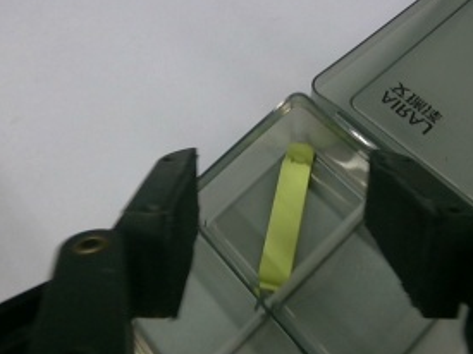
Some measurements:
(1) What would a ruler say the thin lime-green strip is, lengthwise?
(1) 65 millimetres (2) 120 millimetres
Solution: (1)
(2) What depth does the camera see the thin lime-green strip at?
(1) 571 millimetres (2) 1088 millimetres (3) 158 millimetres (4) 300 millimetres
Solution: (3)
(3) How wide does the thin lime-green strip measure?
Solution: 12 millimetres
